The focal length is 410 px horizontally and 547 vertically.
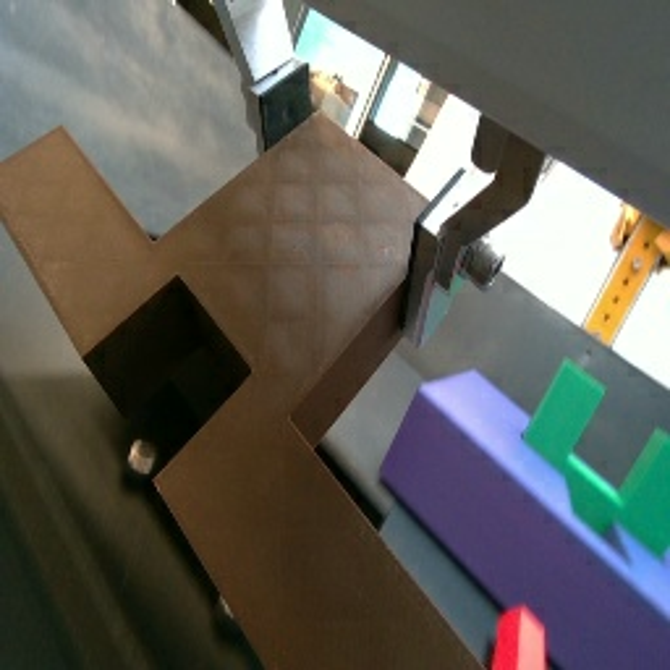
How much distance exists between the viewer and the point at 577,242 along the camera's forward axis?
60.7cm

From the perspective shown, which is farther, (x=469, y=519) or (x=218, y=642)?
(x=469, y=519)

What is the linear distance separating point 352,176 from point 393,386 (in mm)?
328

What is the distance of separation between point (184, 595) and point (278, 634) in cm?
5.5

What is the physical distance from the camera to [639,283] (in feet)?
1.66

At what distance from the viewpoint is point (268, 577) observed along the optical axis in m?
0.08

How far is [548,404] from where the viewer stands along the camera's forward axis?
0.30m

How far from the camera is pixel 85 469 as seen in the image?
132mm

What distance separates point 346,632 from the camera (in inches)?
3.02

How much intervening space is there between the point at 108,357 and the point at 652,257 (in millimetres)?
613

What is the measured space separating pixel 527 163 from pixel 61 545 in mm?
111

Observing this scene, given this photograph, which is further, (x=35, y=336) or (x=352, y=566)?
(x=35, y=336)

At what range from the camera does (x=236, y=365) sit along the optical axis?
112 millimetres

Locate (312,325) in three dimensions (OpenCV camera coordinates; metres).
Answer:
(-0.004, -0.002, 0.108)

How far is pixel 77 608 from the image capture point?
0.07 m

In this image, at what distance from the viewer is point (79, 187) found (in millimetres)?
126

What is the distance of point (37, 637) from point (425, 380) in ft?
1.58

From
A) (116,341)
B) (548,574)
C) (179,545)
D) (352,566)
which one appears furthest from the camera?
(548,574)

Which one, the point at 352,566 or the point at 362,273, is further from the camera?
the point at 362,273

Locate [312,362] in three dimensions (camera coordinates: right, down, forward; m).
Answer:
(-0.004, 0.005, 0.104)

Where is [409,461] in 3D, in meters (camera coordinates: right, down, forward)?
(0.050, 0.059, 0.250)

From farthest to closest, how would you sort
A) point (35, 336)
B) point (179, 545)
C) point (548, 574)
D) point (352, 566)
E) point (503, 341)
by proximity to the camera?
point (503, 341) → point (548, 574) → point (35, 336) → point (179, 545) → point (352, 566)

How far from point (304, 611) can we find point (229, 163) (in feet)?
1.40
